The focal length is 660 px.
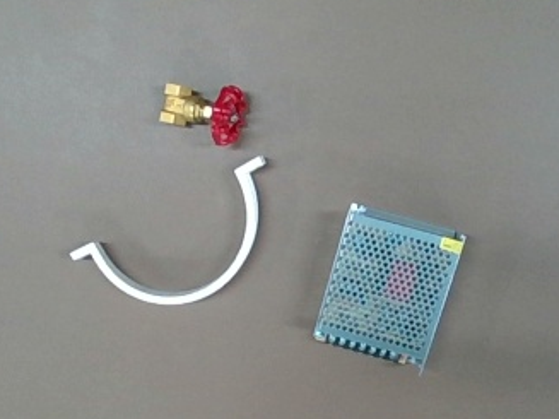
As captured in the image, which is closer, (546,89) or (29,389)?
(546,89)

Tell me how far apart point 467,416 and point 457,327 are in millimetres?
87

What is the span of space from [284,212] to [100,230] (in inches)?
6.94

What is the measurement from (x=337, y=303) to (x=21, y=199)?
0.315 meters

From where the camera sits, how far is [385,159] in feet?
1.979

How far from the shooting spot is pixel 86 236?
2.057 ft

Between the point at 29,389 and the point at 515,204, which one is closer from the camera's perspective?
the point at 515,204

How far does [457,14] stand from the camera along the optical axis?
590 millimetres

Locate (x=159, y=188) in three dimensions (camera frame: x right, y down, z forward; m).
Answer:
(-0.112, -0.018, 0.619)

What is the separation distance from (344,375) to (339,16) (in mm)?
324

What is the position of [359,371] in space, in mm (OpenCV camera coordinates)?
(76, 154, 618)

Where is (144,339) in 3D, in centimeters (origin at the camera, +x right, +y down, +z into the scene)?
(-13.1, 12.7, 63.0)

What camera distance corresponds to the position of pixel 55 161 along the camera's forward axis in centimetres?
62.3

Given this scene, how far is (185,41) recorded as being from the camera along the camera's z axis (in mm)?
607

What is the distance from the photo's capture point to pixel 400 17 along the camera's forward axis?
0.594 m

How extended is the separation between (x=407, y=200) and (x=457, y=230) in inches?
2.04

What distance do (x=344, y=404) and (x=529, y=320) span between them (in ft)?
0.612

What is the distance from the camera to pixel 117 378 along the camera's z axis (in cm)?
63.5

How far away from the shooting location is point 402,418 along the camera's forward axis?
24.34 inches

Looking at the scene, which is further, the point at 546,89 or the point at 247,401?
the point at 247,401

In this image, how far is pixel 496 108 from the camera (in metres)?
0.594
